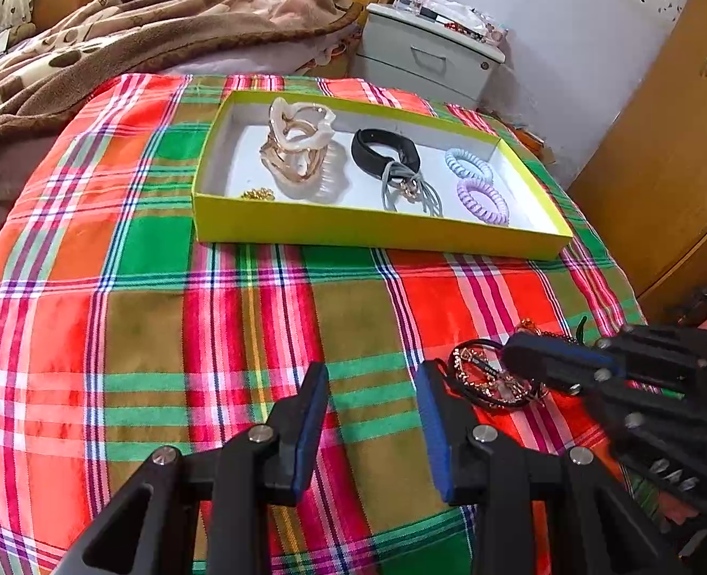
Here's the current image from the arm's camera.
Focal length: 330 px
more remote of the yellow tray seen at 375,234 and the point at 599,98: The point at 599,98.
depth at the plaid cloth seen at 136,317: 13.6 centimetres.
farther item, the point at 565,262 vs the white nightstand seen at 429,56: The white nightstand seen at 429,56.
